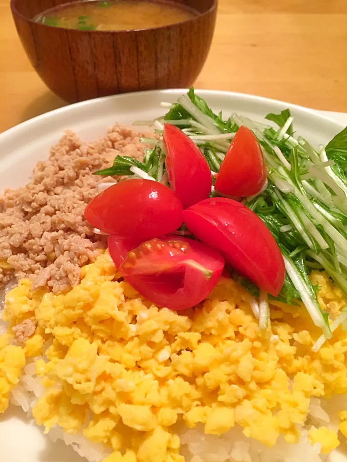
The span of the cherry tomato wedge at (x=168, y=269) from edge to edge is 1 inch.
